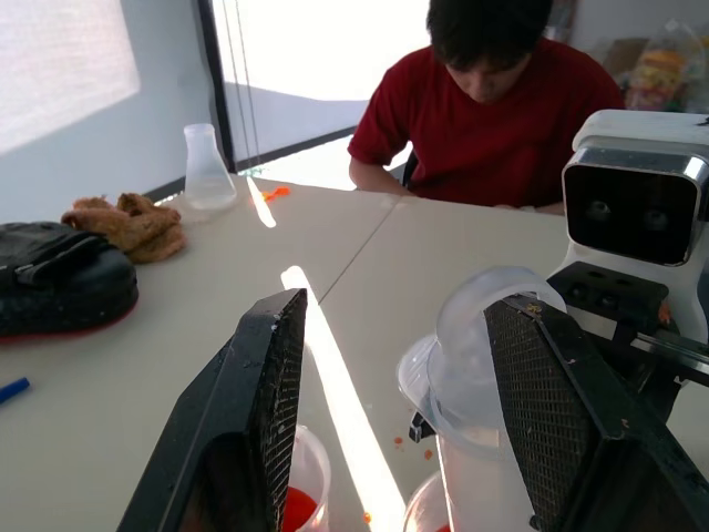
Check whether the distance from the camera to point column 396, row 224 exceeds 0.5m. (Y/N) Y
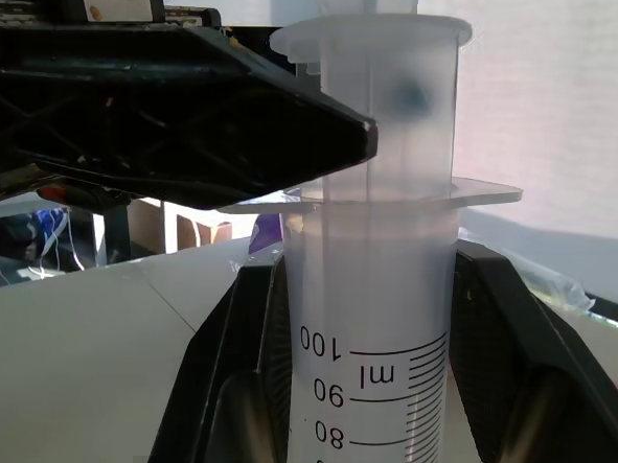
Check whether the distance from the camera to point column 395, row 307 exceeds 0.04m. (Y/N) Y
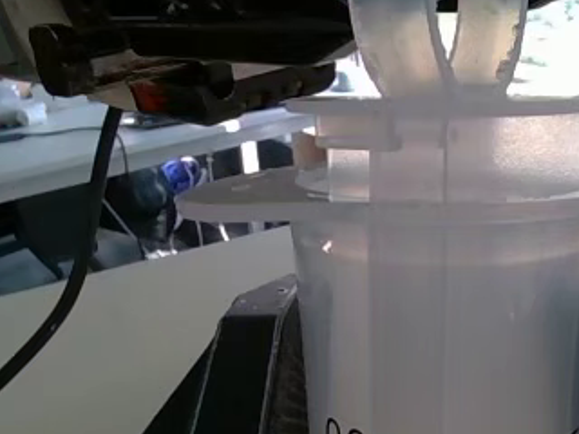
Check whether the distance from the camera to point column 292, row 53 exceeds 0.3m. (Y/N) N
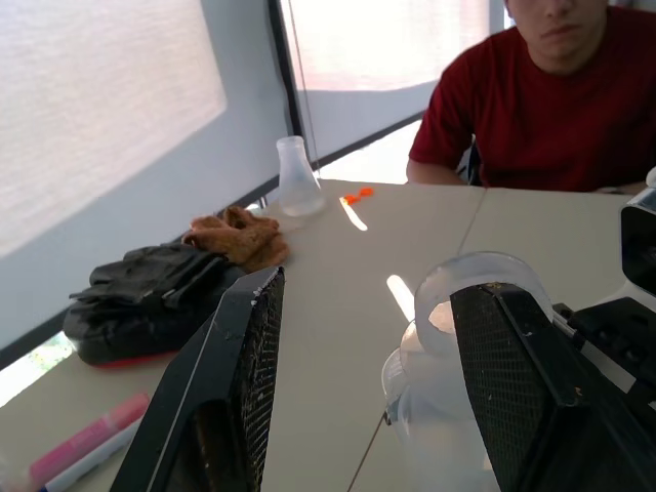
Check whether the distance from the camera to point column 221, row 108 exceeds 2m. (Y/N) N
